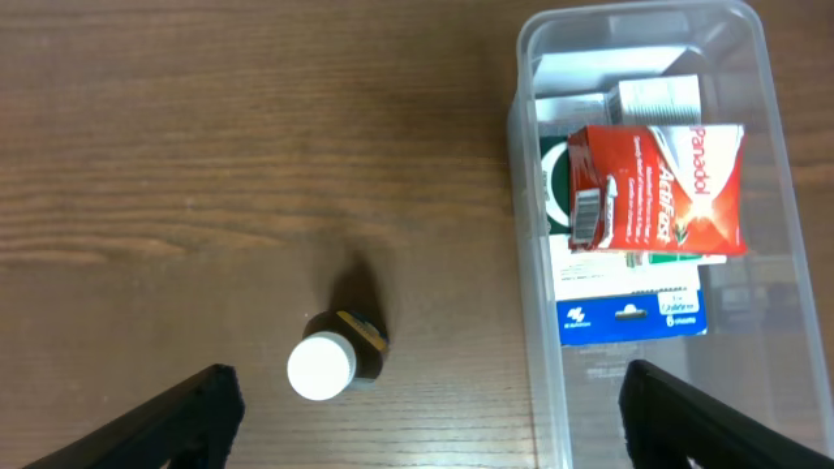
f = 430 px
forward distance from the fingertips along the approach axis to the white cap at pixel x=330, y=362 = 0.08 m
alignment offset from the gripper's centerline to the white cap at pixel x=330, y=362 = 0.04 m left / 0.07 m down
